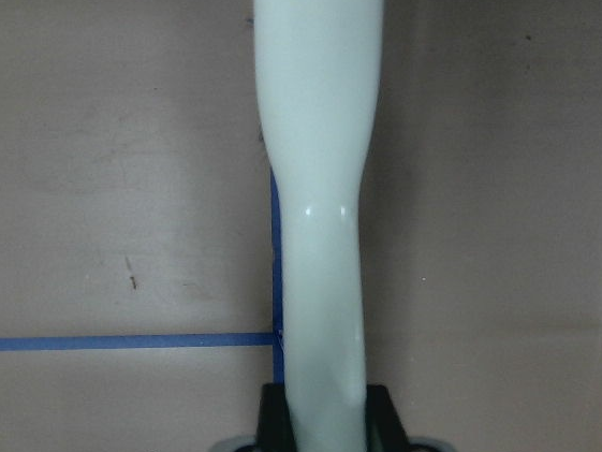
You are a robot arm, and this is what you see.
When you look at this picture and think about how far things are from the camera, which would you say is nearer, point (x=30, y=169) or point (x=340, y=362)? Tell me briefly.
Looking at point (x=30, y=169) and point (x=340, y=362), the camera sits closer to point (x=340, y=362).
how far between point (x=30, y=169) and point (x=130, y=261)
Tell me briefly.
Between point (x=30, y=169) and point (x=130, y=261), the distance is 8.8 cm.
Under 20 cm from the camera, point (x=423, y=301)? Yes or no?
no
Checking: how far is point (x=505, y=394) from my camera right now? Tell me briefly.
The camera is separated from point (x=505, y=394) by 37.6 cm.
